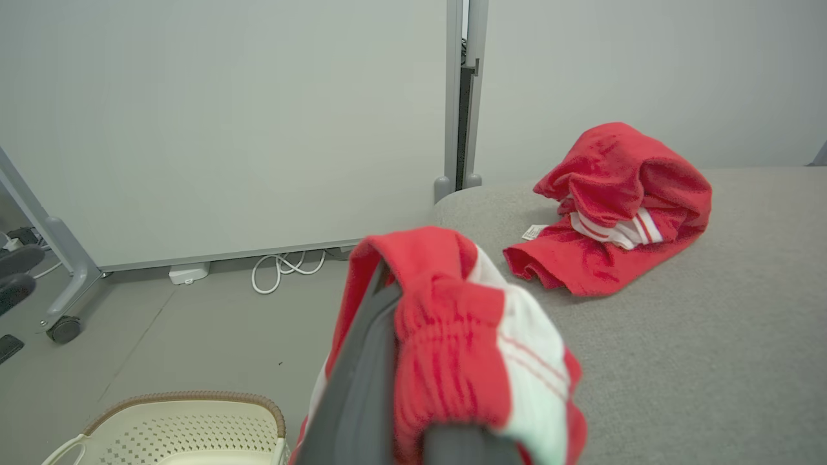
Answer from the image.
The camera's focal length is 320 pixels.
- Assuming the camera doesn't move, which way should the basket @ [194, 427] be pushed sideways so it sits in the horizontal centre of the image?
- Right
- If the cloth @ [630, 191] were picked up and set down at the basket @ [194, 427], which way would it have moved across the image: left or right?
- Left
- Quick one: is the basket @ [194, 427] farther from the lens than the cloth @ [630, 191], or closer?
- Farther
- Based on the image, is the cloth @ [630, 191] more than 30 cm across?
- No
